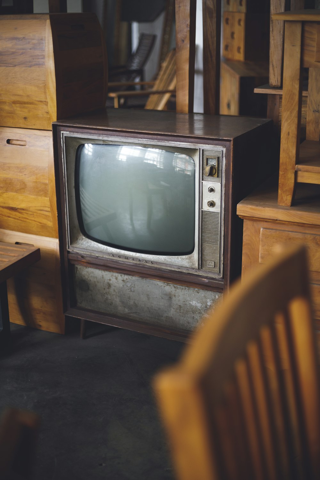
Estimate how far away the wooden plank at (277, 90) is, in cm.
189.2
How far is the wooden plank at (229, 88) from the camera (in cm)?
358.4
